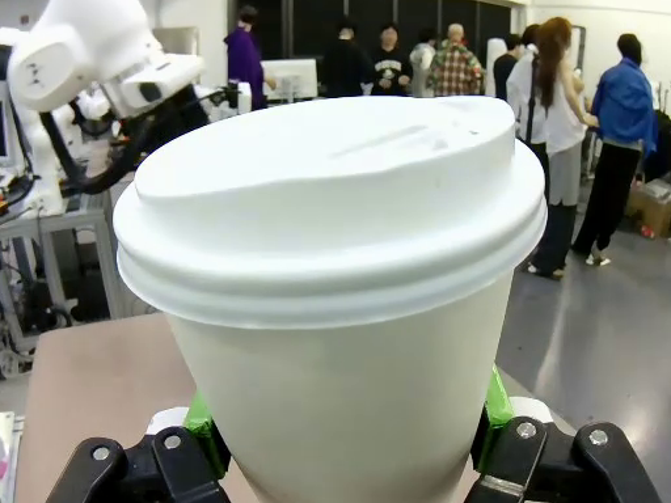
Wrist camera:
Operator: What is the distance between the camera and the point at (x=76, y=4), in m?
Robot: Around 0.41 meters.
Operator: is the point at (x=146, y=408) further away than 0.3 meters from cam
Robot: Yep.
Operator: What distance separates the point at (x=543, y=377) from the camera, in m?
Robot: Around 2.11 meters.
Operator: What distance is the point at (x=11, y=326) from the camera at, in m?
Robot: Around 1.98 meters.
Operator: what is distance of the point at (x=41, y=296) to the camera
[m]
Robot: Around 2.19 meters.
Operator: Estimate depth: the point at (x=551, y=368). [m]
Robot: Around 2.17 meters.
